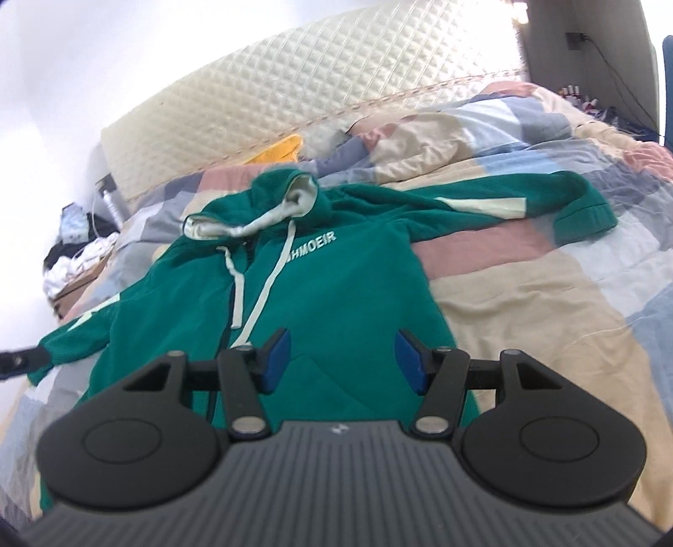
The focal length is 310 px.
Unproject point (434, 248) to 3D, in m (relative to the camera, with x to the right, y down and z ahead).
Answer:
(0.132, -0.018, 0.433)

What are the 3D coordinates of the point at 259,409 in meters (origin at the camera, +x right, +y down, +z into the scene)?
(-0.018, 0.033, 0.061)

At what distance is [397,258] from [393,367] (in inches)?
5.96

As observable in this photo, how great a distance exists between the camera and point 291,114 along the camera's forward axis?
1005 mm

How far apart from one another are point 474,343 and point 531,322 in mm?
66

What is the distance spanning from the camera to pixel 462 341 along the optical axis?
0.955ft

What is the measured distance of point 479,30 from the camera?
86.6 cm

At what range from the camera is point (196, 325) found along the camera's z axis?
0.422 metres

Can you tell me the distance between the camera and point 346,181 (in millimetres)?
691

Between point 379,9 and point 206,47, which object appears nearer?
point 379,9

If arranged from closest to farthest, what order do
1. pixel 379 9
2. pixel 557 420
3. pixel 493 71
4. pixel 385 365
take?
pixel 557 420, pixel 385 365, pixel 379 9, pixel 493 71

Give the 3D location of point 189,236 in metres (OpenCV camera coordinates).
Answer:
(-0.311, -0.050, 0.574)

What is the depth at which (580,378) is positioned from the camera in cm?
19.4

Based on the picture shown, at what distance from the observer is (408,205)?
0.506 m

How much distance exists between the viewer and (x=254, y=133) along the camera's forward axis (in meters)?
1.029

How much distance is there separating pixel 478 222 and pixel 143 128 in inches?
49.21

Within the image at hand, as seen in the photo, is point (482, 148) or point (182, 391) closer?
point (182, 391)

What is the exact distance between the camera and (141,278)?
621 millimetres

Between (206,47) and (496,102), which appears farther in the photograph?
(206,47)

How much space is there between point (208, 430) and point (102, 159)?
164.6 centimetres

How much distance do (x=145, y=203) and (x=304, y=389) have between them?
994mm

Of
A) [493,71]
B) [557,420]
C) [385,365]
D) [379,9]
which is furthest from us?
[493,71]

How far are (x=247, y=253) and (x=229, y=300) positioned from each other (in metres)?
0.136
